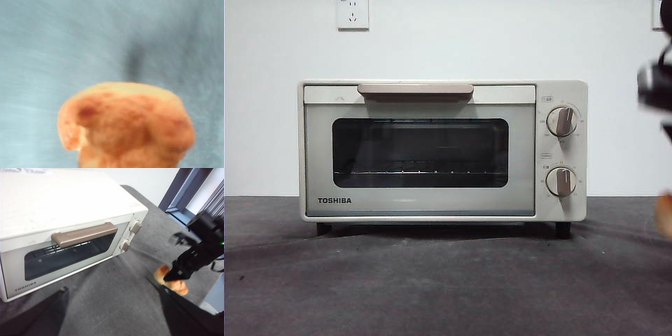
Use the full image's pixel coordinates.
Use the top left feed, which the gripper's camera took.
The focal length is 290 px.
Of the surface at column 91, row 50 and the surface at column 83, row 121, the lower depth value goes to the surface at column 83, row 121.
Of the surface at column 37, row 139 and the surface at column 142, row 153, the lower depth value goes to the surface at column 142, row 153.
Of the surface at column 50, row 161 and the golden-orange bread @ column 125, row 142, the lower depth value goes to the golden-orange bread @ column 125, row 142.
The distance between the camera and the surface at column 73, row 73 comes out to 0.172 m.
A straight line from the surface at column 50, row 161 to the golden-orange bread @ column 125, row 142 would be 0.114 m long.
